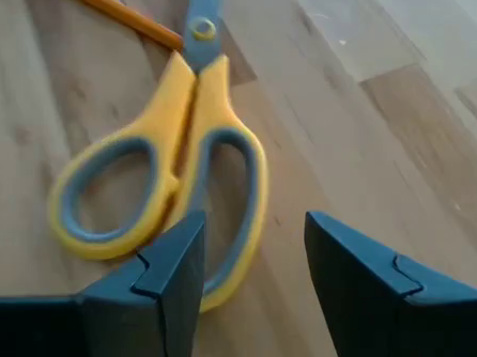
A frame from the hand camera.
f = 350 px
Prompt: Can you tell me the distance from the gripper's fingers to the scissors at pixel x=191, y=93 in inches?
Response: 2.5in from the fingertips.

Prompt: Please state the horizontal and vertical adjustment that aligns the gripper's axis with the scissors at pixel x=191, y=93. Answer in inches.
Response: The gripper should go 1.0in left and 1.3in up.

